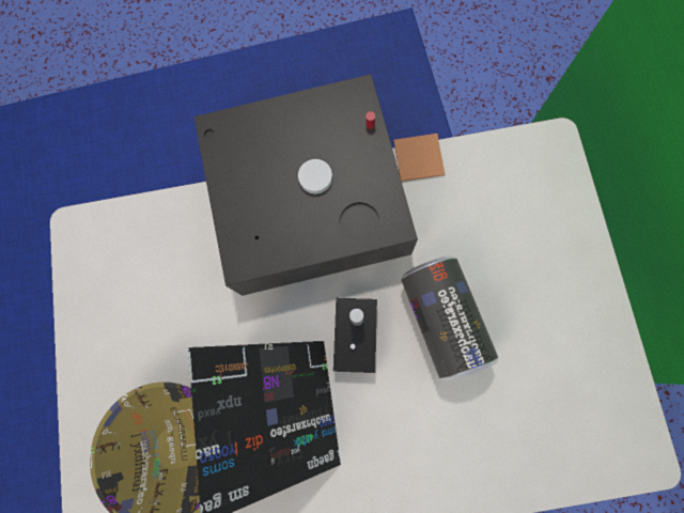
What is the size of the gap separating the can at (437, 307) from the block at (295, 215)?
0.024 m
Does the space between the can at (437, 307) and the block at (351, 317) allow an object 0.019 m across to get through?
Yep
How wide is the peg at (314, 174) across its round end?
0.036 m
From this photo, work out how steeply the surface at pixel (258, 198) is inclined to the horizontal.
0 deg
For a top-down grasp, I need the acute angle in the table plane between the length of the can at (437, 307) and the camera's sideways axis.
70 deg
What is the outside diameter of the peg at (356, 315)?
0.014 m
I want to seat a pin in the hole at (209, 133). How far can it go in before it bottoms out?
0.003 m
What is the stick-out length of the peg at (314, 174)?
0.009 m
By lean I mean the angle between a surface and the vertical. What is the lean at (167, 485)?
47 deg
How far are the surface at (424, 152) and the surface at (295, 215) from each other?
0.192 m
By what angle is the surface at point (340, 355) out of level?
0 deg
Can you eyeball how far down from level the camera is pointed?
77 deg
